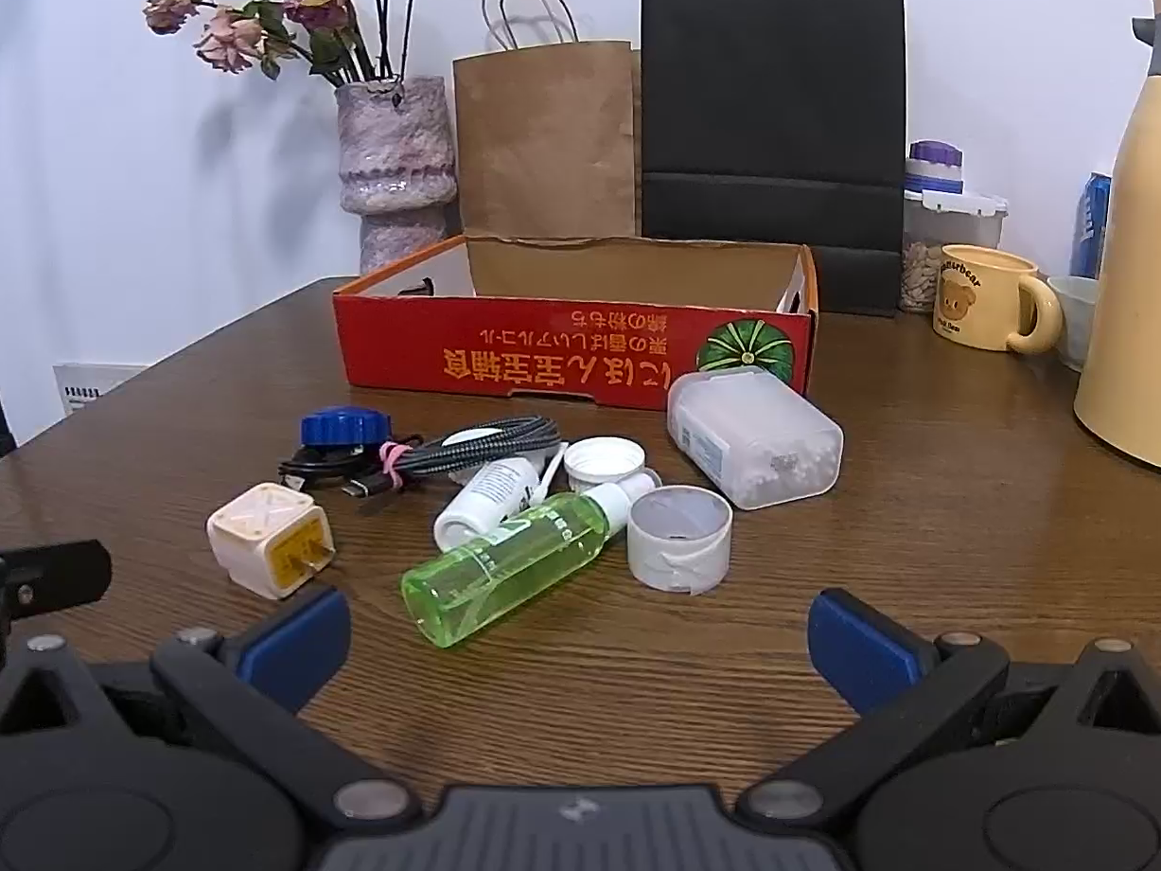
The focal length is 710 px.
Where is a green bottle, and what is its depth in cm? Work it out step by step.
Pixel: (535, 548)
Opposite edges: (515, 514), (552, 584)
Apparent span = √((552 - 515)² + (584 - 514)²) = 79 px
Physical span ≈ 3.2 cm
Distance = focal length · physical span / apparent span = 710 · 3.2 / 79 = 28.8 cm
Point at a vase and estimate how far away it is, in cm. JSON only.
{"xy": [393, 125], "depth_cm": 67.9}
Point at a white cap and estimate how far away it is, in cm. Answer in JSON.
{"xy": [614, 497], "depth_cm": 31.0}
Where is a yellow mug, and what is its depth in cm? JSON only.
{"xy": [987, 288], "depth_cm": 53.0}
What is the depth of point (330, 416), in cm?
37.3
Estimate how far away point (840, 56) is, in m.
0.557
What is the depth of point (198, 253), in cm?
95.2
